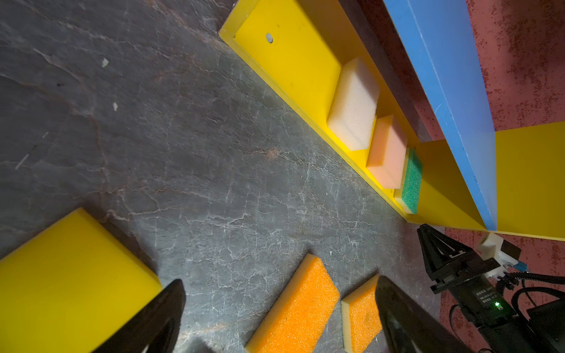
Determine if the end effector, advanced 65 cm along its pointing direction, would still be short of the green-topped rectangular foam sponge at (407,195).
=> No.
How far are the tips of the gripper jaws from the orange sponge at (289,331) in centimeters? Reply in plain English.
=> Close to 15.4 cm.
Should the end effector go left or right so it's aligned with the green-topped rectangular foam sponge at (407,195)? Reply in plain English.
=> The green-topped rectangular foam sponge at (407,195)? right.
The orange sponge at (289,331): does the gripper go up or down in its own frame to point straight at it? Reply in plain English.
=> In the end effector's frame, pointing straight at the orange sponge at (289,331) requires the gripper to move down.
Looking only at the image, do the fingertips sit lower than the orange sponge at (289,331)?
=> No.
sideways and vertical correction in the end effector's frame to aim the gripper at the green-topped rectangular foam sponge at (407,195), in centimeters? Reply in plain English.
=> The gripper should go 25.5 cm right and 12.3 cm down.
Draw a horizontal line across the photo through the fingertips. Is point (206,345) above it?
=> No.
